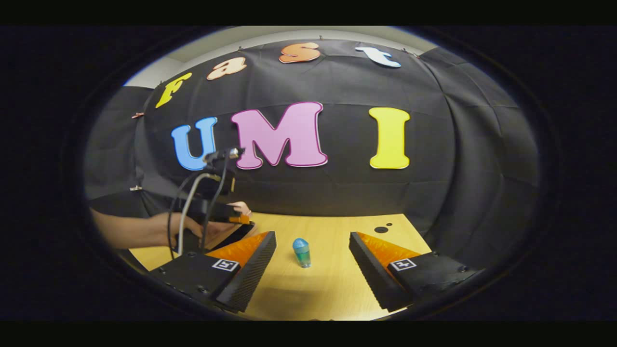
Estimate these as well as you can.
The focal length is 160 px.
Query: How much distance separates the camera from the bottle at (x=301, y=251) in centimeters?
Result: 32.7 cm
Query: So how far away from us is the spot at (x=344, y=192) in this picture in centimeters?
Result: 60.2 cm
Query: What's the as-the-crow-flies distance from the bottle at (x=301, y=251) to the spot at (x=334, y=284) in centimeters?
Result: 13.3 cm
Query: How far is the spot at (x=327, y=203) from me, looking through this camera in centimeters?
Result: 63.2 cm
